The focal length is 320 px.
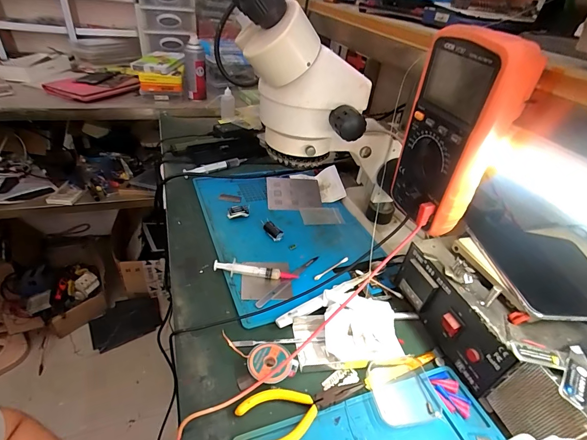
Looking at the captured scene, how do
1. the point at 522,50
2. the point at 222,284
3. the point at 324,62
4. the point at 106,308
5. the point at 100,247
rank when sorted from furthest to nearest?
the point at 100,247 → the point at 106,308 → the point at 222,284 → the point at 324,62 → the point at 522,50

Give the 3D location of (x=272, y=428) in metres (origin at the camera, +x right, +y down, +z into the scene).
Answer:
(-0.019, 0.192, 0.294)

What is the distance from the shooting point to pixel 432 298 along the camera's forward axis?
1.274 feet

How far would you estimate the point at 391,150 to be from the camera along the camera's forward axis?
444 millimetres

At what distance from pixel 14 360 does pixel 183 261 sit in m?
1.016

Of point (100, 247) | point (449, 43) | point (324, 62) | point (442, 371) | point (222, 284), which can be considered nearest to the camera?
point (449, 43)

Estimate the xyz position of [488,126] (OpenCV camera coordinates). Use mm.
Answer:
(156, -75, 265)

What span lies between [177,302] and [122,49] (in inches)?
39.28

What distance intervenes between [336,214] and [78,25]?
3.440ft

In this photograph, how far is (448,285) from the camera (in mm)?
358

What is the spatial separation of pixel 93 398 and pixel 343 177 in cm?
100.0

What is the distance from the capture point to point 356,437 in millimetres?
298

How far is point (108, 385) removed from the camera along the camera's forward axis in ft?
3.293

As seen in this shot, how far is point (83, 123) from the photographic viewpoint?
1126 millimetres

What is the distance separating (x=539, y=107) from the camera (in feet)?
0.894

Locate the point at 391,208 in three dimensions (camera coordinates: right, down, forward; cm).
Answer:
(16.1, -1.8, 53.9)

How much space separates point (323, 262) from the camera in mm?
481

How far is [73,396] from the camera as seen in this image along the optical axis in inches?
37.89

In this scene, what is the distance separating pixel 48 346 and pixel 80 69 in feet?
2.955

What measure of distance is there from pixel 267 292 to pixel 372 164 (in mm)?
225

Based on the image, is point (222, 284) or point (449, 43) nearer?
point (449, 43)

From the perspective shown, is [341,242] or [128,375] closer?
[341,242]

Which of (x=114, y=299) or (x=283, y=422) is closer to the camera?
(x=283, y=422)
